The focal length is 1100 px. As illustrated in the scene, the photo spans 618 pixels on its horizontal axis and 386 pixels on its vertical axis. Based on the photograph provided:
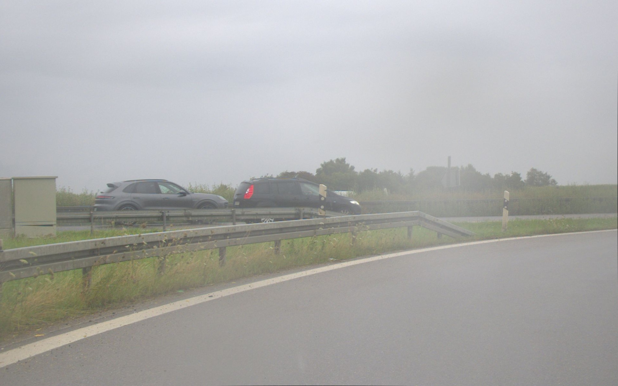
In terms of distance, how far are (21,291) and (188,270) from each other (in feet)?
10.2

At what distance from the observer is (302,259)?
60.2 feet

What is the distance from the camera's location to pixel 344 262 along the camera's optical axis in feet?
61.3

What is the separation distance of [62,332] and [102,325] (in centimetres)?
62

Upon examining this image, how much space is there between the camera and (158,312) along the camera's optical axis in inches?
458

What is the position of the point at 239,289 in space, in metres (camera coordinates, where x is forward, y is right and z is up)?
(14.16, -0.86, -1.27)

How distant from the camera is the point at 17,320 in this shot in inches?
400

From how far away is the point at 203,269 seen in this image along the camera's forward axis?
15406 mm

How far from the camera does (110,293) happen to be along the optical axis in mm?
12277

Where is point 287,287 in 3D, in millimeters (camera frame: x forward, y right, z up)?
(14510, -248, -1292)

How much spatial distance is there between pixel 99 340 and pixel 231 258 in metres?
6.89

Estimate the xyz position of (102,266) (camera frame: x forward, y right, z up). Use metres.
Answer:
(12.17, -2.25, -0.85)

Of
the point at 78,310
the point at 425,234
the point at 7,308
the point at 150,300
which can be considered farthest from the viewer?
the point at 425,234

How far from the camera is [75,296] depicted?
1183cm

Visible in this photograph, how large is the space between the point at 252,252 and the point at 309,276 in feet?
9.43

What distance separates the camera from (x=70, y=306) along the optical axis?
37.3 feet

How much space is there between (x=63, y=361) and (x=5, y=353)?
1.70 feet

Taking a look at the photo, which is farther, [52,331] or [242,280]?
[242,280]

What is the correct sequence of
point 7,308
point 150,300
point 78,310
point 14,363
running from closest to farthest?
point 14,363
point 7,308
point 78,310
point 150,300

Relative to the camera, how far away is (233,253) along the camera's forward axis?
16.5 meters

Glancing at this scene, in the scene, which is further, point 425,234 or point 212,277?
point 425,234

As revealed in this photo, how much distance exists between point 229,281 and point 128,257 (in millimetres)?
2306

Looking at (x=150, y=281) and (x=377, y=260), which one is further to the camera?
(x=377, y=260)
